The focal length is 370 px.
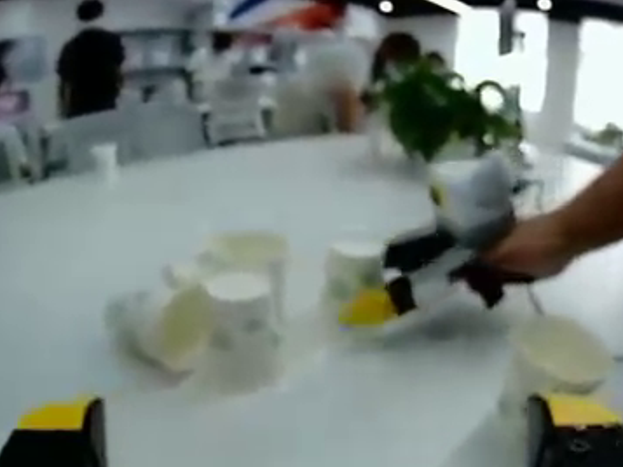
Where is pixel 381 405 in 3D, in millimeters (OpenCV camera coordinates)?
(55, 132, 264)

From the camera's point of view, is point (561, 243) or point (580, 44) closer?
point (561, 243)

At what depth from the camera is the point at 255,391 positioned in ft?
0.90

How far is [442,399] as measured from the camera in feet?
0.87

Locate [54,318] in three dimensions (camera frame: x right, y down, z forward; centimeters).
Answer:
(-29.1, 9.4, 34.4)

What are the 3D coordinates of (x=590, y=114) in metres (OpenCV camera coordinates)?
(3.986, -1.729, 4.044)

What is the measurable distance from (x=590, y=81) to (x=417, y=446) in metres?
5.89

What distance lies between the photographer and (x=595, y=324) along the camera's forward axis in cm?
31.1

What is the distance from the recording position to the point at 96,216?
62.7 cm

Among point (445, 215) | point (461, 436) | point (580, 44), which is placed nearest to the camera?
point (461, 436)

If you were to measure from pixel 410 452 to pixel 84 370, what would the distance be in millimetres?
283

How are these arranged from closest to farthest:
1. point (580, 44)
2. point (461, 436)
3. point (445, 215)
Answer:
point (461, 436) → point (445, 215) → point (580, 44)

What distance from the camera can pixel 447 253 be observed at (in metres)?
0.32

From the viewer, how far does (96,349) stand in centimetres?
30.7

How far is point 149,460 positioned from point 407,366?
8.74 inches

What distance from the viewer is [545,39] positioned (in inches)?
168.90

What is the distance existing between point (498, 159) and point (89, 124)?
1.38m

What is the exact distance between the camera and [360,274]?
0.34 m

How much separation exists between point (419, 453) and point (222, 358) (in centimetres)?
16.0

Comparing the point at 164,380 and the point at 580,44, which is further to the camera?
the point at 580,44

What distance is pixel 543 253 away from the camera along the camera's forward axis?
29.5 cm

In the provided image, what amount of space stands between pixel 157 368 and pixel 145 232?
1.072ft

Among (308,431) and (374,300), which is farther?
(374,300)
